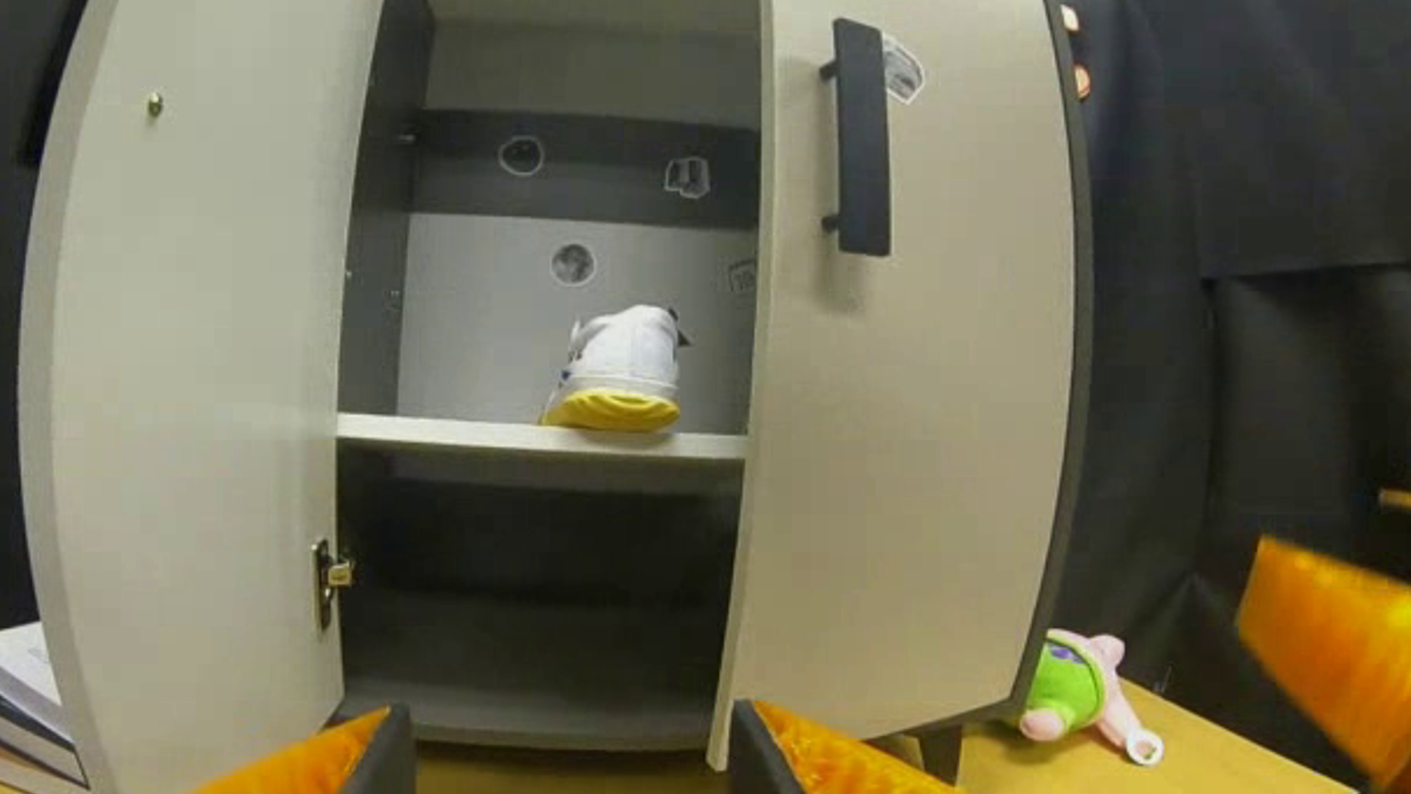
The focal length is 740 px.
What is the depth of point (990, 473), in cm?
41.5
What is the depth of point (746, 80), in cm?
74.0
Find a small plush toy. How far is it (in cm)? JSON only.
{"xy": [1076, 690], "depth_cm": 52.5}
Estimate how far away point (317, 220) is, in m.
0.448
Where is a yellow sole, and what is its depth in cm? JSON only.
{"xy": [599, 410], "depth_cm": 44.2}
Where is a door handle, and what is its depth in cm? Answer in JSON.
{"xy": [858, 224], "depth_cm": 36.4}
